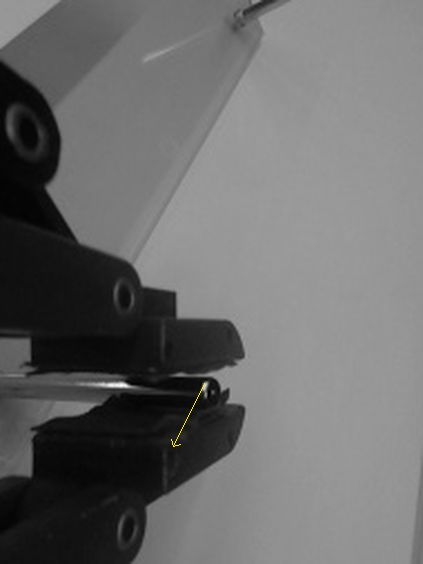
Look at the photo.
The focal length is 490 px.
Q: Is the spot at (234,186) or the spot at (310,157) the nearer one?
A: The closer one is the spot at (234,186).
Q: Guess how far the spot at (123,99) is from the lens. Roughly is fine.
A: Somewhere near 200 mm.
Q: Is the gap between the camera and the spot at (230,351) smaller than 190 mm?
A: Yes
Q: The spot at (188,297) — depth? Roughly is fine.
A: The depth is 178 mm.
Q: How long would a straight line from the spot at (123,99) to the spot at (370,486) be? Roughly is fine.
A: Somewhere around 185 mm.
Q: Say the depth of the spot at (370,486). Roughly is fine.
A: Maybe 190 mm.
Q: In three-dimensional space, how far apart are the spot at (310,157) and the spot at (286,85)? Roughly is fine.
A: Looks like 43 mm.
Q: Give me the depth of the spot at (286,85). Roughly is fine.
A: 271 mm from the camera.
